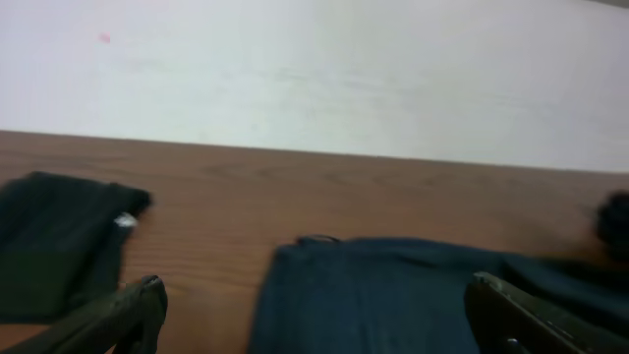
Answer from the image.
<question>If the camera pans steadily, which direction, right or left, keeps the black garment near (x=54, y=241) in view the longest?
(1) left
(2) right</question>
<answer>1</answer>
<question>For someone facing the lens head-on, which arm, left or right, could reach the black garment near (x=54, y=241) without crossing their body?
(1) right
(2) left</question>
<answer>1</answer>
